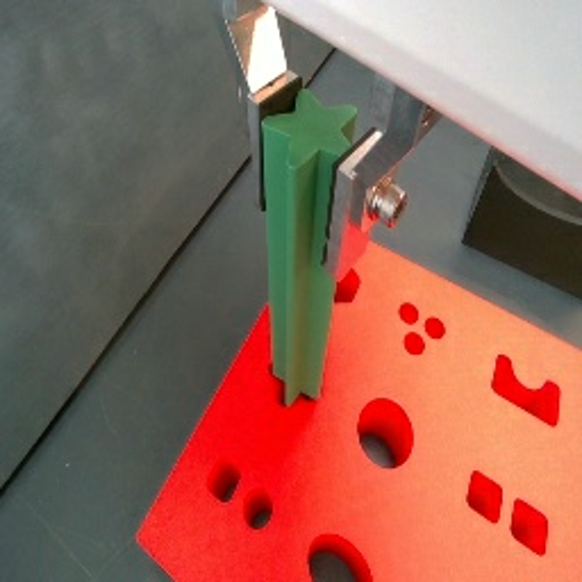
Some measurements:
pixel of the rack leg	Not in the image
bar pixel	(301,276)
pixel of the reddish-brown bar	No reddish-brown bar in view
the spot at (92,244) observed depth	311 mm
